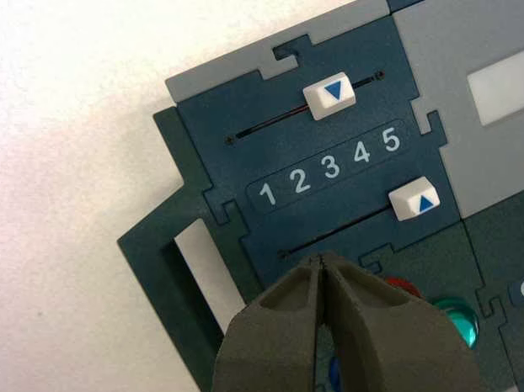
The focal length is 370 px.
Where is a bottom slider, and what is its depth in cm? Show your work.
Position in the image: (414, 199)
Endpoints: (394, 209), (435, 188)
Size in pixels = √((435 − 394)² + (209 − 188)²) = 46 px
Actual size ≈ 1.9 cm
Distance from the camera = focal length × actual size / size in pixels = 370 × 1.9 / 46 = 15.3 cm
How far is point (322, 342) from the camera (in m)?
0.173
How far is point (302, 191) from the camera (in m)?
0.160
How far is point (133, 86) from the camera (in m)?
0.223
